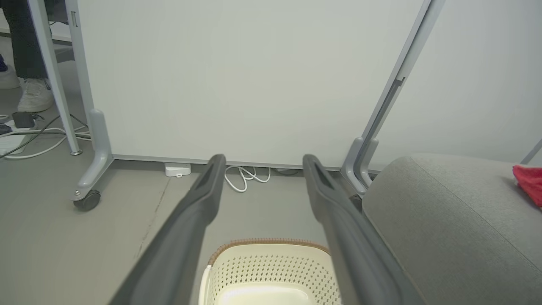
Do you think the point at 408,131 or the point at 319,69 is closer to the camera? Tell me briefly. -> Going with the point at 319,69.
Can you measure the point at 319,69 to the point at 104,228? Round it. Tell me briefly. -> approx 79 cm
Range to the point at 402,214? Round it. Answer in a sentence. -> I'd estimate 52 cm.
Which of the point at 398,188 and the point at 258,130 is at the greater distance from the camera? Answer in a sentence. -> The point at 258,130 sits farther back.
